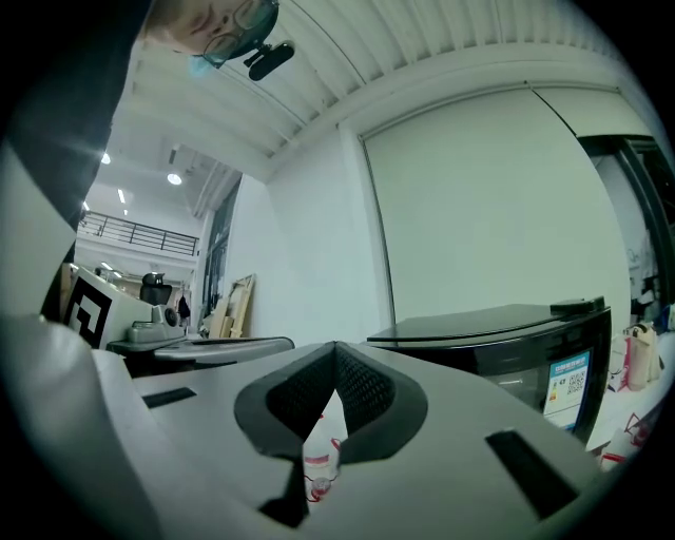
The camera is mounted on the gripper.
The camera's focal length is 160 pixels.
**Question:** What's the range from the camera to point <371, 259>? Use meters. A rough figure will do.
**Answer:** About 0.85 meters.

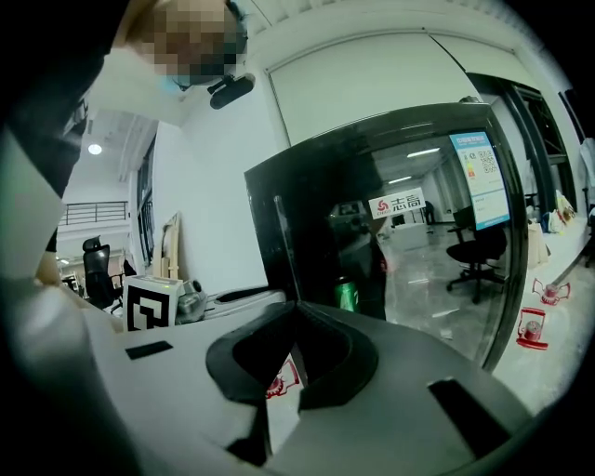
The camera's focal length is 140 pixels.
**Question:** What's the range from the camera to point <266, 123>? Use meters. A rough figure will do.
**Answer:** About 0.77 meters.

